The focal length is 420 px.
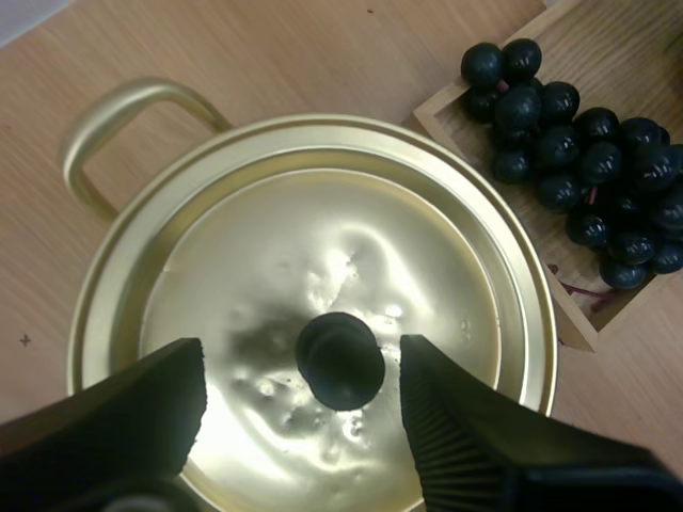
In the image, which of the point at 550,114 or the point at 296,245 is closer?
the point at 296,245

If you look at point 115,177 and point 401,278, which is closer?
point 401,278

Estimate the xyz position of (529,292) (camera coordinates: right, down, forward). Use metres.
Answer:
(0.070, 0.015, 0.161)

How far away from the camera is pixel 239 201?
0.150 metres

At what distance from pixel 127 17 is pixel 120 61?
0.076ft

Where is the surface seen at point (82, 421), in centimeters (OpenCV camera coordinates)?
(-4.6, 2.9, 7.1)

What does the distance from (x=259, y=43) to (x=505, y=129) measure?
136 mm

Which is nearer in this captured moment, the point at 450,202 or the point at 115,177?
the point at 450,202

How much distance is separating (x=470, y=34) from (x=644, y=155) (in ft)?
0.389

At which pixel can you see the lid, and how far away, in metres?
[321,245], 0.149 metres

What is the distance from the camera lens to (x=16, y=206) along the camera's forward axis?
7.75 inches

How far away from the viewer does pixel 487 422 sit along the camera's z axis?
69 millimetres

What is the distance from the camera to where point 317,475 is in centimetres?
14.5

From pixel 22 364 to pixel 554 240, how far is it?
0.281m

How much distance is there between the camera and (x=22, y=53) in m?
0.200

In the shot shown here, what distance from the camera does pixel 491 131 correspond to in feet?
0.742

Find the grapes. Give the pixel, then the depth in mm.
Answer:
[576, 160], 197 mm

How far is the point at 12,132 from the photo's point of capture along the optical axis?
198mm

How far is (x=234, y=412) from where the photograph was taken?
0.461ft
